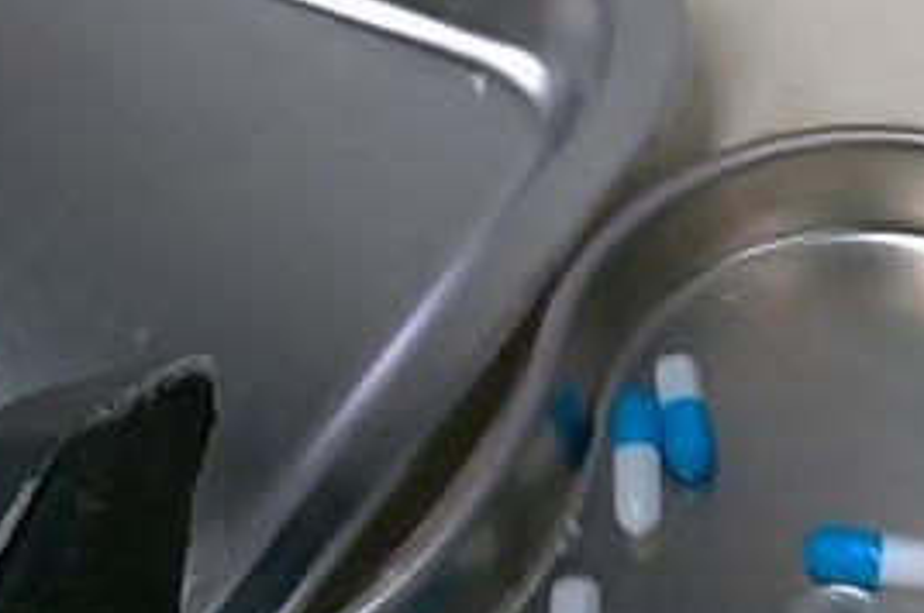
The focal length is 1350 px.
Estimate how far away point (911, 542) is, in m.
0.186
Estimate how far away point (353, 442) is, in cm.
18.9
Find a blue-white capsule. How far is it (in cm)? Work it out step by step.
Pixel: (687, 435)
Endpoints: (677, 352), (694, 485)
Size in the image = sqrt((694 - 677)**2 + (485 - 352)**2) = 134 px
True size ~ 2.1 cm
Depth = focal length * true size / size in the image = 1350 * 2.1 / 134 = 21.2 cm
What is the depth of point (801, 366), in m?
0.206
